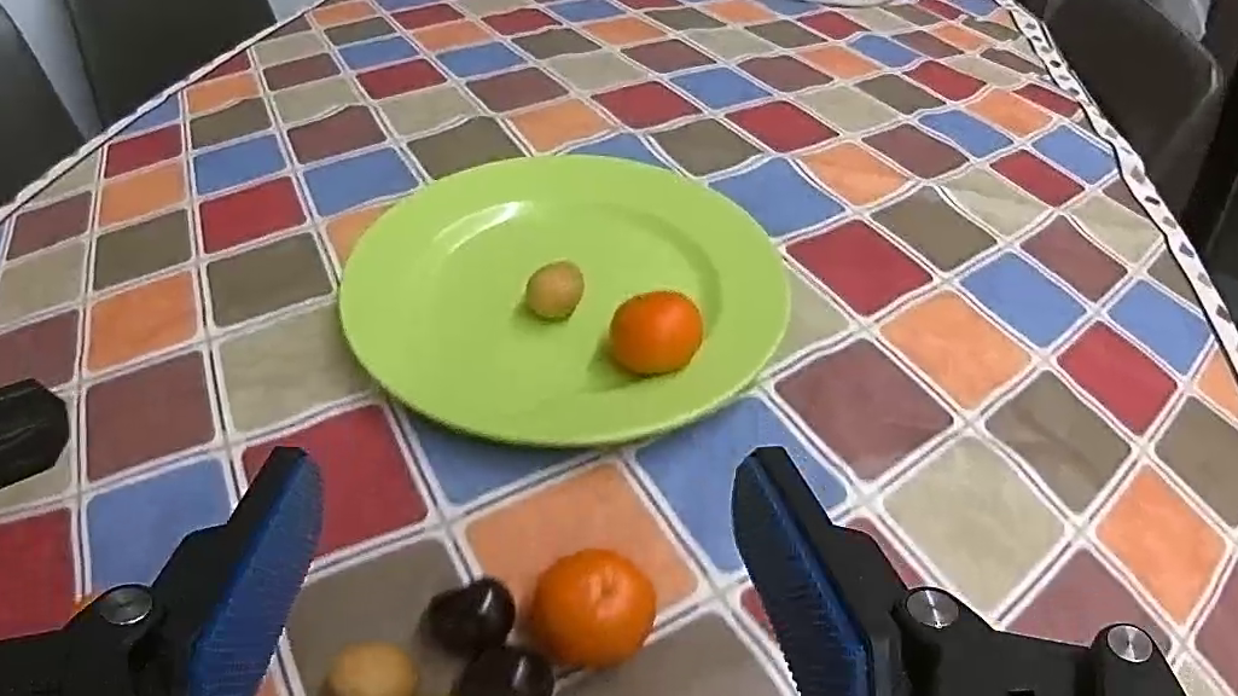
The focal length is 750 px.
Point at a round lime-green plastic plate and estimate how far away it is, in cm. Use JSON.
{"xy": [422, 376], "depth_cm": 31.8}
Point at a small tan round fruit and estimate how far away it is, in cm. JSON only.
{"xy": [556, 291], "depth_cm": 34.7}
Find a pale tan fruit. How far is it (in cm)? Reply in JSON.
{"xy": [372, 680], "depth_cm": 19.9}
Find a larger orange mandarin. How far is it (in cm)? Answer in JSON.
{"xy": [592, 608], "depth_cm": 21.2}
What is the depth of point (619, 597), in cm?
21.4
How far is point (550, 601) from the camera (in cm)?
21.7
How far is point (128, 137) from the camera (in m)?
0.568
